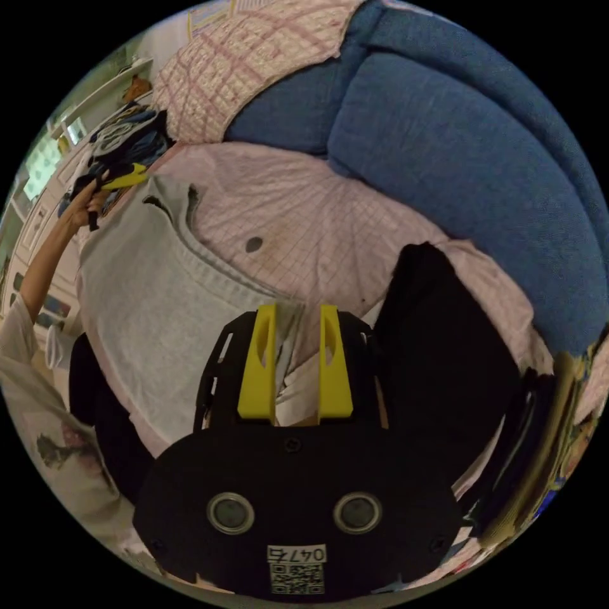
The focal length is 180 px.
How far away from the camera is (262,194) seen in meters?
0.35

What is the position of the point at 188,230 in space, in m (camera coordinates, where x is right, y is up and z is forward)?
(-0.252, 0.168, 0.313)

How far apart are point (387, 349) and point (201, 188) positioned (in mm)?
554

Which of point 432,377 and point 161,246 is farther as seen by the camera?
point 161,246

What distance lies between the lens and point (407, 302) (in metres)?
0.24

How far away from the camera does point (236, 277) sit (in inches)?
11.03

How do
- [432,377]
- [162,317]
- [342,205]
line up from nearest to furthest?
[432,377]
[162,317]
[342,205]

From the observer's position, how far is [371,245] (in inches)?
12.00

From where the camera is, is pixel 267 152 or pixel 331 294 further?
pixel 267 152

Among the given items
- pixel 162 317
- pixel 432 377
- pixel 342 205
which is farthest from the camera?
pixel 342 205

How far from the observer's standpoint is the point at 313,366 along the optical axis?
0.23 m

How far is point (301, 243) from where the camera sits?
1.006 ft

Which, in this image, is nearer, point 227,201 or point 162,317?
point 162,317

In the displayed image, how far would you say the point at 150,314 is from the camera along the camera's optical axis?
24.9cm

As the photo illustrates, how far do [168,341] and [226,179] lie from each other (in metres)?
0.41

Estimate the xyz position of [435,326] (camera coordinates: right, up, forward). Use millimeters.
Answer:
(177, -23, 209)

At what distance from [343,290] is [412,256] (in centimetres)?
14.9

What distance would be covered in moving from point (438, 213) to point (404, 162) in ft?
0.43

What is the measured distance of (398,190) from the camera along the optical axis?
1.034 ft

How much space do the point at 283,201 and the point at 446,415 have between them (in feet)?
1.55

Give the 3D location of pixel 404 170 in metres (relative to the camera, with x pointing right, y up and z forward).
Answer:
(0.200, 0.284, 0.269)

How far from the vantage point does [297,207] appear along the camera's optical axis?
0.34m

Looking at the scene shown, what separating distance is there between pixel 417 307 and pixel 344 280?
0.390ft
